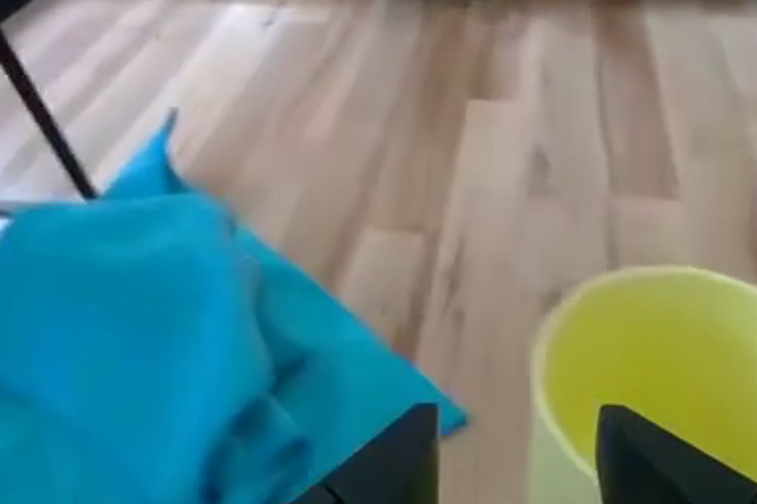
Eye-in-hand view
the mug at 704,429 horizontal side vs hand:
right
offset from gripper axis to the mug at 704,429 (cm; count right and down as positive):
[6.7, 4.9]
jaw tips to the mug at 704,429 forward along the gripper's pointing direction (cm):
9.0
